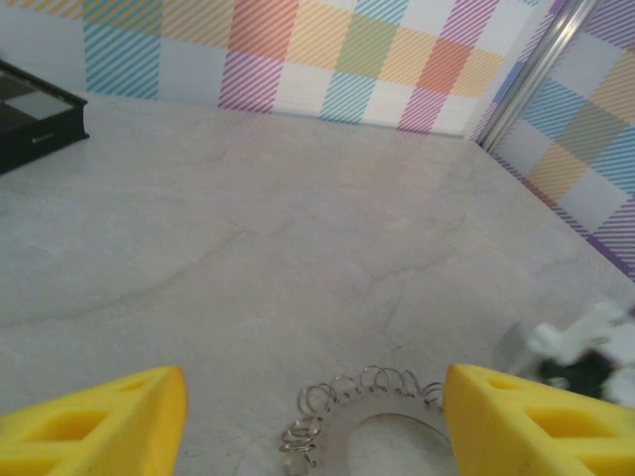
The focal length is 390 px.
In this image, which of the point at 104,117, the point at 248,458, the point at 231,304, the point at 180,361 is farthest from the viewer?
the point at 104,117

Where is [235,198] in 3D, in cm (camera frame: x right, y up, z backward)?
(-8.4, 4.5, -42.9)

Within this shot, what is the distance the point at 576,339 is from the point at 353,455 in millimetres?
171

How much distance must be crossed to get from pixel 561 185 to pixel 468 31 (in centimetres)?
34.4

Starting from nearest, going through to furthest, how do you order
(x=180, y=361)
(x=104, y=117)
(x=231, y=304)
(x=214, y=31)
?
(x=180, y=361), (x=231, y=304), (x=104, y=117), (x=214, y=31)

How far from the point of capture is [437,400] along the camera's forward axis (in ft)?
1.044

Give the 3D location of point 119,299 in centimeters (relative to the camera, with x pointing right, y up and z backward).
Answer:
(-14.6, -4.6, -29.4)

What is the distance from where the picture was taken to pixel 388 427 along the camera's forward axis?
0.287m

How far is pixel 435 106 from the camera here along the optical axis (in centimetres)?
75.9

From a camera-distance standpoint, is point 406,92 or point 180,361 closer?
point 180,361

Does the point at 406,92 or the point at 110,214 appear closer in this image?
the point at 110,214

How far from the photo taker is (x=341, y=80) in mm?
641

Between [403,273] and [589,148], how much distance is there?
535 mm

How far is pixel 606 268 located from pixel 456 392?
65.5 centimetres

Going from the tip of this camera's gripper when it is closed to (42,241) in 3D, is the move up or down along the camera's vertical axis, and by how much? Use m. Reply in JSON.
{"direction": "up", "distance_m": 0.033}

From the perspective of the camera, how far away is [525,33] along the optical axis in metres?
0.725

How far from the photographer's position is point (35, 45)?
455 mm

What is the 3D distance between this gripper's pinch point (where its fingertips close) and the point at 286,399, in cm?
20.3

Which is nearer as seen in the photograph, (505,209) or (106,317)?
(106,317)

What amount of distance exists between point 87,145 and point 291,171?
23.4 centimetres

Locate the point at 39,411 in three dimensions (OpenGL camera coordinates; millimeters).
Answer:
(-49, -31, -69)

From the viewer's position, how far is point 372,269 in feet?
1.362

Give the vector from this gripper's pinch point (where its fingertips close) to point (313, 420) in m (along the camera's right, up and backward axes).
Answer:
(0.000, -0.093, -0.180)

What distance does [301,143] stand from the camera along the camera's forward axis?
0.574m

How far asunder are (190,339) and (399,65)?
0.581 m

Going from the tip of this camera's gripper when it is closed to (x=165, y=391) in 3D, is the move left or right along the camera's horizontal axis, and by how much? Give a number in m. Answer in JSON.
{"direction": "left", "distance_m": 0.032}

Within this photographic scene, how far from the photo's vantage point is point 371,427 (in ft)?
0.928
